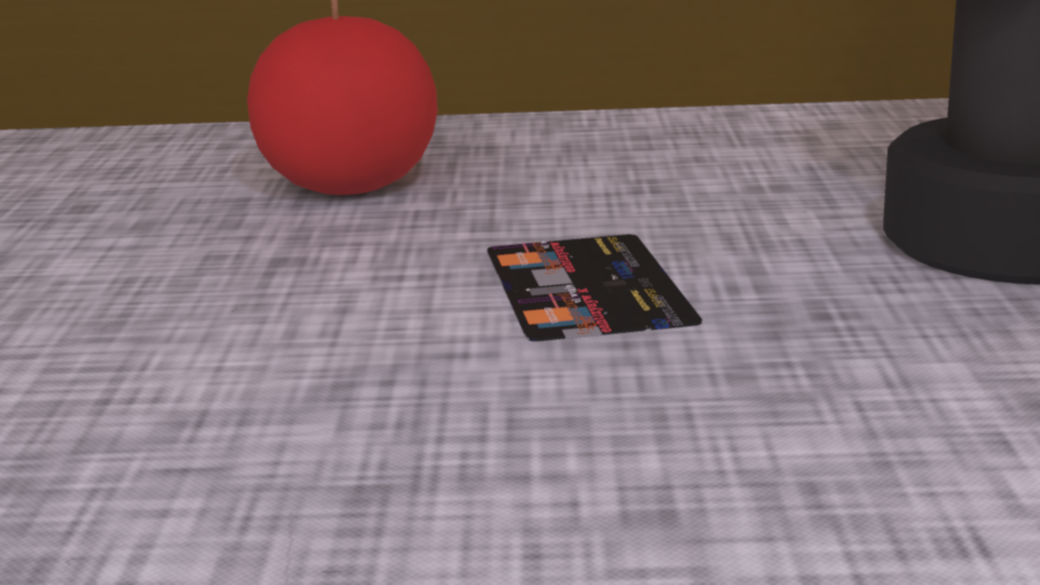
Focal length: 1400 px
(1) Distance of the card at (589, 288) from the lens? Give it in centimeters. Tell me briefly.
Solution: From the viewpoint of this photo, the card at (589, 288) is 45.1 centimeters away.
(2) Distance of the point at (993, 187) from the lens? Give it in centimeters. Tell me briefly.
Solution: From the viewpoint of this photo, the point at (993, 187) is 43.4 centimeters away.
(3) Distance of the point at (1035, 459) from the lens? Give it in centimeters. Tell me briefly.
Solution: From the viewpoint of this photo, the point at (1035, 459) is 33.7 centimeters away.
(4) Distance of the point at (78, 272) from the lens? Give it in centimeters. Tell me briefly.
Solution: From the viewpoint of this photo, the point at (78, 272) is 48.5 centimeters away.
